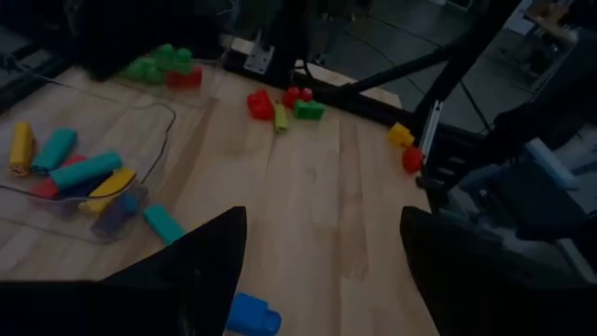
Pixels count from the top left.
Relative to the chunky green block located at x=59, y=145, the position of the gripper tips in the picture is lower.
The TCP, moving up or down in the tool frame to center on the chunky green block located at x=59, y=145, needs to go 49 millimetres down.
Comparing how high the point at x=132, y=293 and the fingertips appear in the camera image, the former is lower.
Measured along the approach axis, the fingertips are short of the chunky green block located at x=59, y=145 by 291 millimetres.
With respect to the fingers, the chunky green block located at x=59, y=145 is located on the left.
